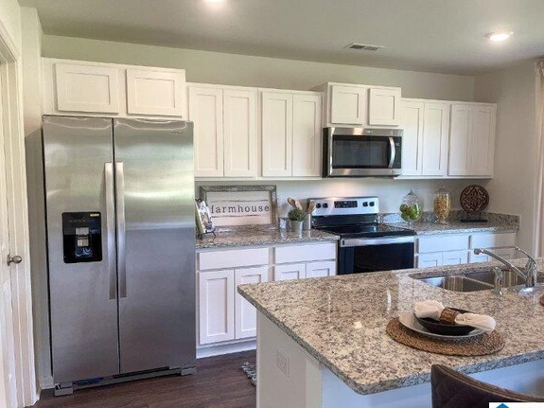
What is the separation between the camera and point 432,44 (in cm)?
347

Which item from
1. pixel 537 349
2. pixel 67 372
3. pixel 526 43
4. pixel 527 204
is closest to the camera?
pixel 537 349

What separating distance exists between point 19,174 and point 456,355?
8.20ft

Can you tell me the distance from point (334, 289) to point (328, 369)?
0.71 m

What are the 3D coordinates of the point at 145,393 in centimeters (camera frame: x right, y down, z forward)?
(-81, 122, 284)

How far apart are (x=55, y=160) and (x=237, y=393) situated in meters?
1.84

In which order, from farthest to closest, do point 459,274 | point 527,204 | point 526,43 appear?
1. point 527,204
2. point 526,43
3. point 459,274

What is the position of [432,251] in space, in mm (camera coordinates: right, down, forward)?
(1453, 427, 3973)

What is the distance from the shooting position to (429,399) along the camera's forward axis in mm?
1512

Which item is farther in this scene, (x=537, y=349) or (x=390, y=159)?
(x=390, y=159)

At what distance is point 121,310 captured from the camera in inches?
113

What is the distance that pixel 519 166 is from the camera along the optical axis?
4208 mm

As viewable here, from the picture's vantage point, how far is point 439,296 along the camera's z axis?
6.22ft

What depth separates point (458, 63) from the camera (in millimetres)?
4143

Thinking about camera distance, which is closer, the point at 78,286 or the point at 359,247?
the point at 78,286

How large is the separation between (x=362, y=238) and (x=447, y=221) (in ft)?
4.66

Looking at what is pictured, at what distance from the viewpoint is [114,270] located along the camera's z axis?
9.31 feet

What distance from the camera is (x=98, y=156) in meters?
2.77

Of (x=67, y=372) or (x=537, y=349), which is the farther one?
(x=67, y=372)

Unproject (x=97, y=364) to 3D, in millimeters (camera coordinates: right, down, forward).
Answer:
(-1126, 1041, 2863)

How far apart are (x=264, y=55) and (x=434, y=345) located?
308 centimetres

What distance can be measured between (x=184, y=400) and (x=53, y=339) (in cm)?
90

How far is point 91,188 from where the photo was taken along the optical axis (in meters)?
2.77
